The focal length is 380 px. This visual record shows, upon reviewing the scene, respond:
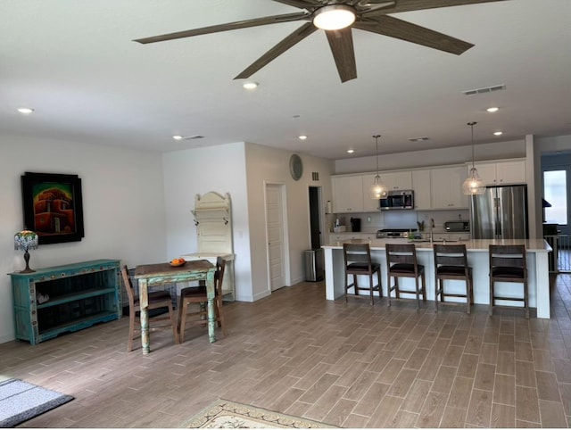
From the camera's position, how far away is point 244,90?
3.57m

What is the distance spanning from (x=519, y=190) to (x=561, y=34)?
493 centimetres

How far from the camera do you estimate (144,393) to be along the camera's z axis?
3234 mm

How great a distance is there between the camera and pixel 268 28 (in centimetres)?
238

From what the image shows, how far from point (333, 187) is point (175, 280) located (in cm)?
555

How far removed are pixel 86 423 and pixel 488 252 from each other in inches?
196

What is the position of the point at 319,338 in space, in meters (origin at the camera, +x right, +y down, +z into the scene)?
(0.40, 1.43, 4.39)

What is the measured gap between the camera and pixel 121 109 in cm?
398

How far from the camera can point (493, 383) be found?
3125 mm

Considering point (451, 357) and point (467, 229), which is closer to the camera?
point (451, 357)

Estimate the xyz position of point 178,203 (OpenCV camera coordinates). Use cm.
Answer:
(-198, -21, 704)

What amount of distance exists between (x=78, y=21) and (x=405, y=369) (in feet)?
12.0

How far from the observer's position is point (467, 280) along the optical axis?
502 cm

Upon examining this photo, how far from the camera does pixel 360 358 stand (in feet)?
12.4

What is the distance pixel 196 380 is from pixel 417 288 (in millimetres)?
3311

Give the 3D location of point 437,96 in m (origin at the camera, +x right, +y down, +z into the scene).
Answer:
(1.63, -1.26, 4.05)

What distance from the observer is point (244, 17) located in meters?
2.29

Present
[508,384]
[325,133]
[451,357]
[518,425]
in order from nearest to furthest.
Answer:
[518,425] → [508,384] → [451,357] → [325,133]

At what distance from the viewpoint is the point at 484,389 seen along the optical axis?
303 cm

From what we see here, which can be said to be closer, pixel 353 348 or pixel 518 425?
pixel 518 425

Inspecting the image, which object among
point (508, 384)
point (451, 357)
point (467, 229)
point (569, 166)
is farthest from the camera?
point (569, 166)

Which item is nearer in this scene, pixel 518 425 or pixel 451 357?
pixel 518 425

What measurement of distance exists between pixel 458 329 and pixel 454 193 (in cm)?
404
